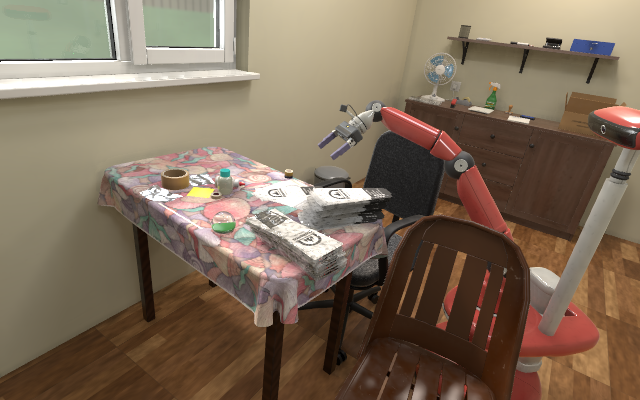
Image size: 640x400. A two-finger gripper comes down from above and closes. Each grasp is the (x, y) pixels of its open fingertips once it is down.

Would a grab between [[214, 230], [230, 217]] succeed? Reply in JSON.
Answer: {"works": true}

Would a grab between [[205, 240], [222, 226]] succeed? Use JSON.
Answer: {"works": false, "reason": "finger_hits_object"}

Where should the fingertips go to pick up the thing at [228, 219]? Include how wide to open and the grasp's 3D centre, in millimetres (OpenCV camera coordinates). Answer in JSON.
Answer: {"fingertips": [[209, 222], [237, 223]], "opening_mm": 79, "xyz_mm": [-279, 67, 1093]}

